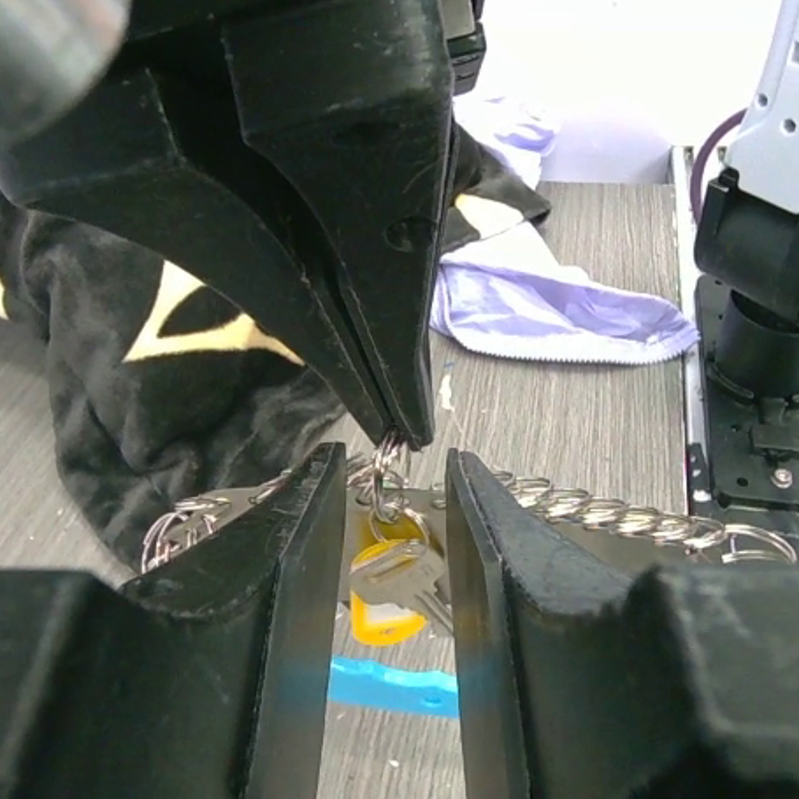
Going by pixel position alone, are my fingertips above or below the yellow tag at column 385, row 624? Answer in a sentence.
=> In the image, the fingertips are above the yellow tag at column 385, row 624.
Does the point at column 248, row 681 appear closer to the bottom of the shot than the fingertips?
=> Yes.
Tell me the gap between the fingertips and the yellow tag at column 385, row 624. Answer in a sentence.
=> The straight-line distance between the gripper tips and the yellow tag at column 385, row 624 is 0.071 metres.
